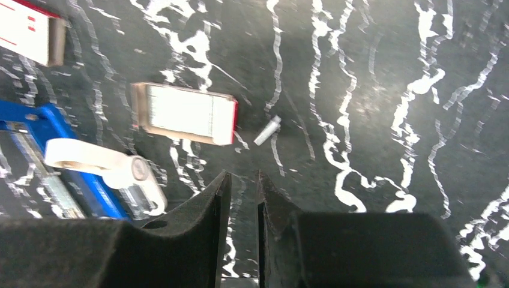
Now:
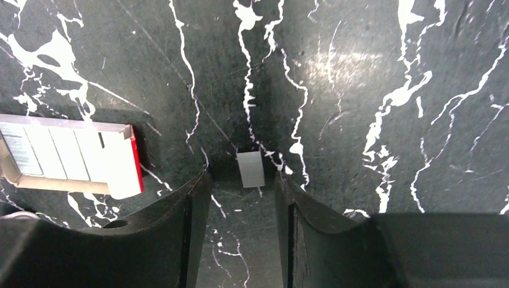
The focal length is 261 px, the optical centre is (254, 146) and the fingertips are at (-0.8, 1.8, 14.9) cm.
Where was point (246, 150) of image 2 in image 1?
[307, 120]
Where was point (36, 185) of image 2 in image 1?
[160, 132]
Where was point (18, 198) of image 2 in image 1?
[138, 146]
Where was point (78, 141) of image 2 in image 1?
[196, 102]
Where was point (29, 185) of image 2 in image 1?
[155, 132]
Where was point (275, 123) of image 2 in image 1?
[331, 101]
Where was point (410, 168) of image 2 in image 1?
[430, 145]
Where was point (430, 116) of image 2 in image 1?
[444, 103]
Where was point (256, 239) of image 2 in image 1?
[302, 197]
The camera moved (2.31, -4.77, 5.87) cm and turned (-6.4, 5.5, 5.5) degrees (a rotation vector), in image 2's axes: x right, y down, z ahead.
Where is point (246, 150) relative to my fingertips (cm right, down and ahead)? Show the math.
Match in image 1: (307, 120)
Lens distortion: small
With the camera's turn undone = (307, 120) rotated by (6.4, -5.5, -5.5) degrees = (278, 87)
Parallax in y = 87 - 150 = -63 px
Pixels from centre = 87 - 146 = -59 px
Depth = (focal length * move down - pixels from centre * move ahead) / parallax = (261 * (-4.77) - (-59) * 5.87) / (-63) = (-1244.97 - (-346.33)) / (-63) = -898.64 / (-63) = 14.3 cm
Right of the camera = (x - centre x) * depth / focal length = (246 - 254) * 14.3 / 261 = -0.4 cm
Down from the camera = (y - centre y) * depth / focal length = (150 - 146) * 14.3 / 261 = 0.2 cm
Offset = (right, down, depth) - fingertips = (-0.4, 0.2, 14.3) - (-0.8, 1.8, 14.9) = (0.4, -1.6, -0.6) cm
Between the fingers? maybe
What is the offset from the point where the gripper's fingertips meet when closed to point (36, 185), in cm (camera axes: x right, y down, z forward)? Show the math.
Match in image 1: (160, 132)
Lens distortion: small
With the camera's turn undone = (160, 132) rotated by (6.4, -5.5, -5.5) degrees = (127, 112)
Parallax in x = 127 - 36 = 91 px
Pixels from centre = 127 - 254 = -127 px
Depth = (focal length * move right - pixels from centre * move ahead) / parallax = (261 * 2.31 - (-127) * 5.87) / 91 = (602.91 - (-745.49)) / 91 = 1348.4 / 91 = 14.8 cm
Right of the camera: about -12.6 cm
Down from the camera: about 2.2 cm
Offset = (right, down, depth) - fingertips = (-12.6, 2.2, 14.8) - (-0.8, 1.8, 14.9) = (-11.8, 0.4, -0.1) cm
Between the fingers? no
